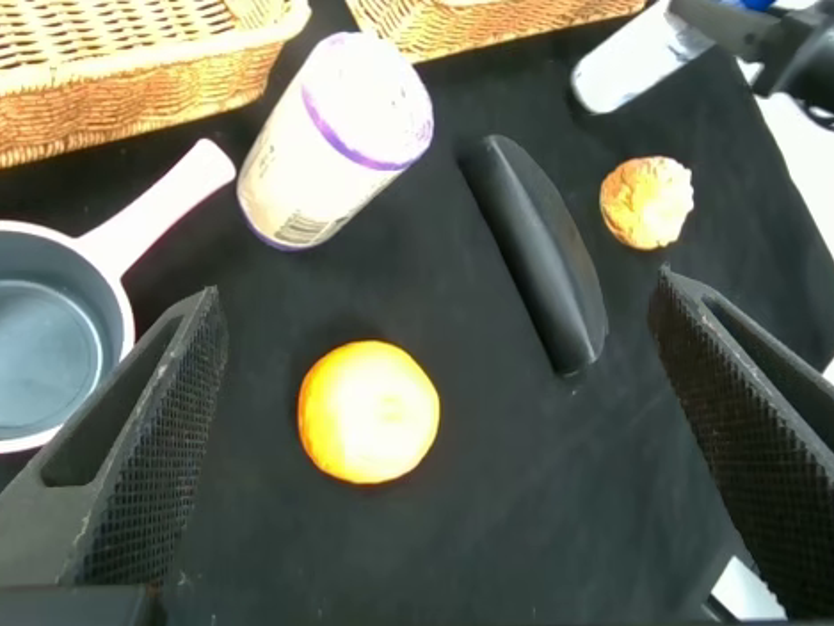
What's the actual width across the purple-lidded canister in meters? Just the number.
0.060

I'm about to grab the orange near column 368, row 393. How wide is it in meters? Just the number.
0.071

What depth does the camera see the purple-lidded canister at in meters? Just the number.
0.243

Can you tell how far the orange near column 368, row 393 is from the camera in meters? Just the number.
0.284

